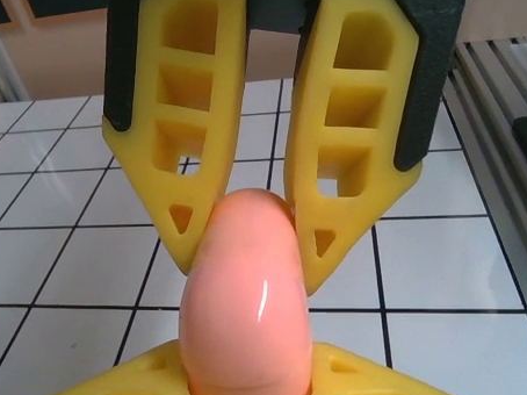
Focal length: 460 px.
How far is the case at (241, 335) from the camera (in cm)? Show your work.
True span ≈ 2.0 cm
Edges: (180, 343), (309, 327)
Span in the image = √((309 - 180)² + (343 - 327)²) = 130 px
Distance = focal length × true span / span in the image = 460 × 2.0 / 130 = 7.1 cm
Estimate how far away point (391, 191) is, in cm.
9.3
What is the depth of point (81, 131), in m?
0.633
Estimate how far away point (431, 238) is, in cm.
39.1
